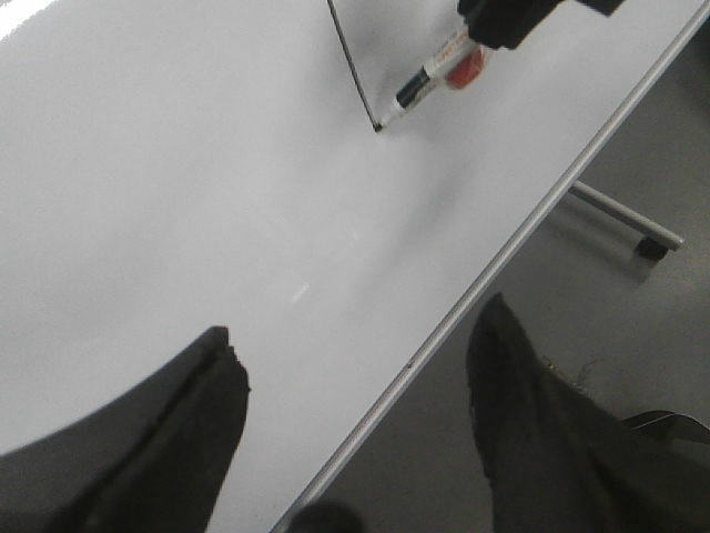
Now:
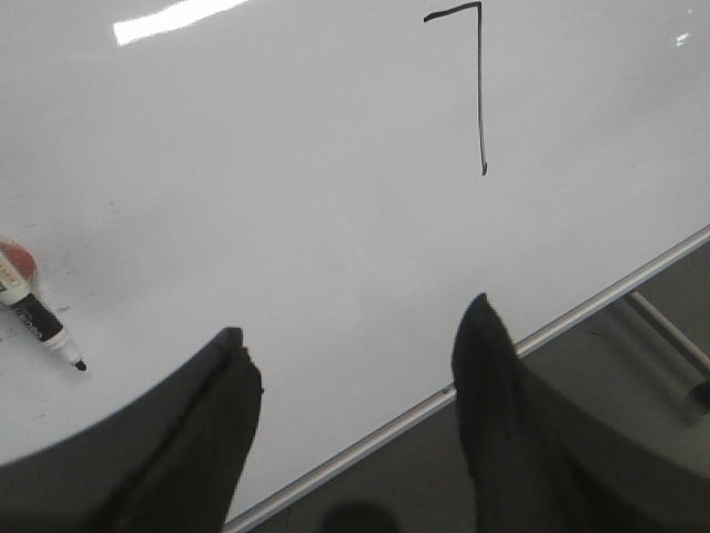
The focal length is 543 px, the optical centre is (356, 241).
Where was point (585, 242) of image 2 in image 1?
[504, 171]
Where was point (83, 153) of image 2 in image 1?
out of view
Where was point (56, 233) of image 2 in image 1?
out of view
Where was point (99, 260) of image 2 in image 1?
out of view
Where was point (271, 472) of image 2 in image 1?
[265, 507]
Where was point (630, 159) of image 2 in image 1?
[525, 73]
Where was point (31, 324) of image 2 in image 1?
out of view
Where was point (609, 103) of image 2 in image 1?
hidden
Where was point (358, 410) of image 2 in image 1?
[333, 414]
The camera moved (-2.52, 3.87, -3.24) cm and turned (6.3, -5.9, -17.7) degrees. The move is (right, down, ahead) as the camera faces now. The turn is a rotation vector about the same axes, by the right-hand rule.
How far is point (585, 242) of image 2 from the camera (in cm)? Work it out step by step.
In image 1: (504, 171)
Lens distortion: small
With the camera's turn undone = (504, 171) rotated by (-6.3, 5.9, 17.7) degrees = (570, 287)
Parallax in y = 287 − 242 = 45 px
Pixels from centre = 287 − 241 = 46 px
Depth = (focal length × move down − pixels from centre × move ahead) ÷ parallax = (543 × 3.87 − 46 × (-3.24)) ÷ 45 = (2101.41 − (-149.04)) ÷ 45 = 2250.45 ÷ 45 = 50.0 cm
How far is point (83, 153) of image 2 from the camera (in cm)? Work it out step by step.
In image 1: out of view, so can't triangulate
Depth by eye ≈ 31.1 cm
